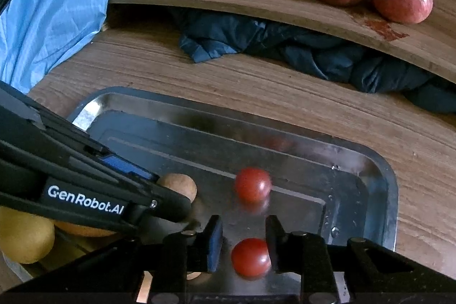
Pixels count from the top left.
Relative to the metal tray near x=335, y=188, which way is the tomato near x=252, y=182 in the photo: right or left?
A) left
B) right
A
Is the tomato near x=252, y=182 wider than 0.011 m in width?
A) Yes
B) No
A
